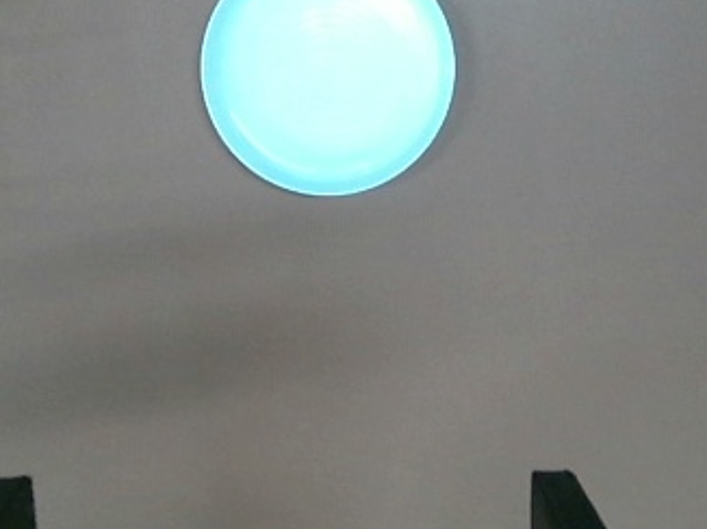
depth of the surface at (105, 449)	0.683 metres.
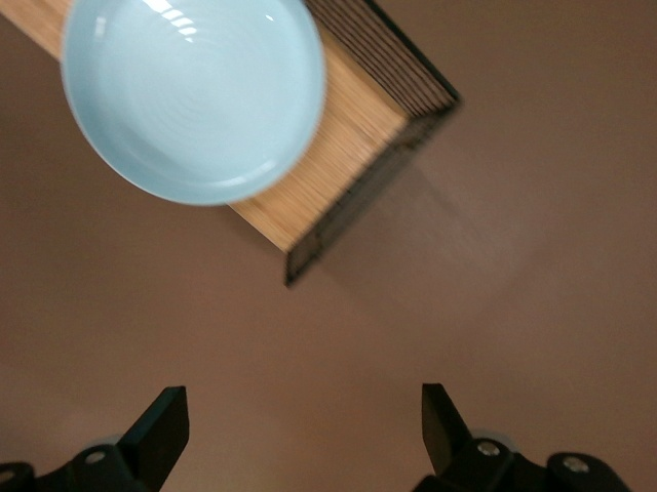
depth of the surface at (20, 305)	0.494 metres.
